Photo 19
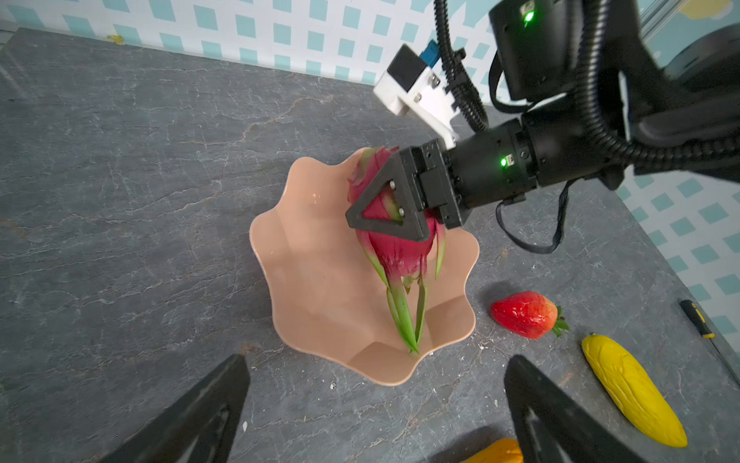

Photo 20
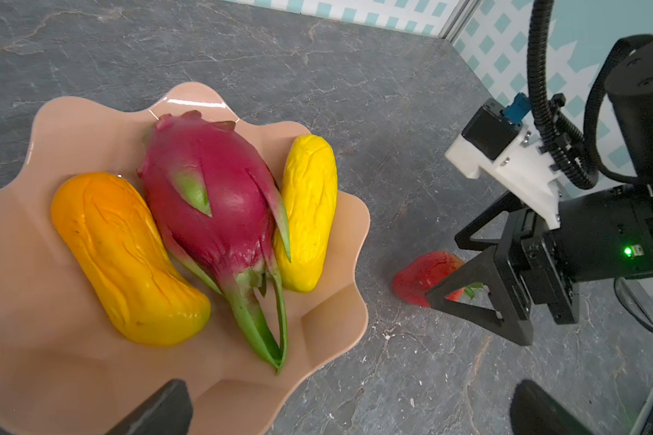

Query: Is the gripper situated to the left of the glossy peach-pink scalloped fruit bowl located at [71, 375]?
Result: No.
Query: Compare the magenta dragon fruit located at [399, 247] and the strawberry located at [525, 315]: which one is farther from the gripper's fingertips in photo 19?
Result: The strawberry.
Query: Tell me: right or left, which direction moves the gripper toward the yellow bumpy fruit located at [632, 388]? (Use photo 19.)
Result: Right.
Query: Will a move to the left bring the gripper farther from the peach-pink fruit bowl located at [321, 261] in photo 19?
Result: No.
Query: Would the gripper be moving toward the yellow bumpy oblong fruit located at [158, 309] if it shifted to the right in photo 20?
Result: No.
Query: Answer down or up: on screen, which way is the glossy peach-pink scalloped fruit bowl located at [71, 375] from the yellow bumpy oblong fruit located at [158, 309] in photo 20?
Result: Down.
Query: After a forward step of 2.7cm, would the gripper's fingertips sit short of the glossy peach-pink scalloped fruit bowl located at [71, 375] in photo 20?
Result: Yes.
